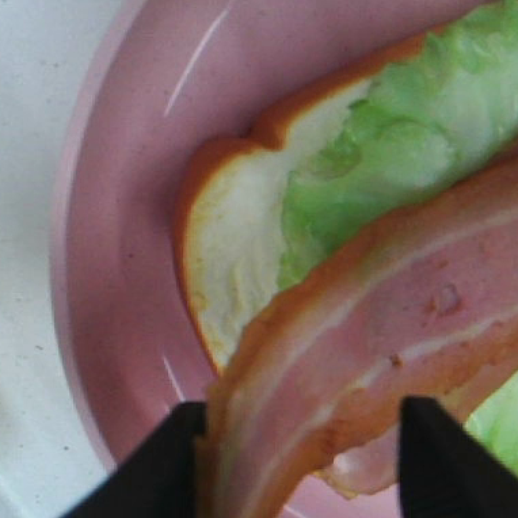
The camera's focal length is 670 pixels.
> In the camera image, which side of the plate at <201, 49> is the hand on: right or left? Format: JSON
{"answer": "right"}
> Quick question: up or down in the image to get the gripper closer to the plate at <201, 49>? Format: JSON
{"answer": "up"}
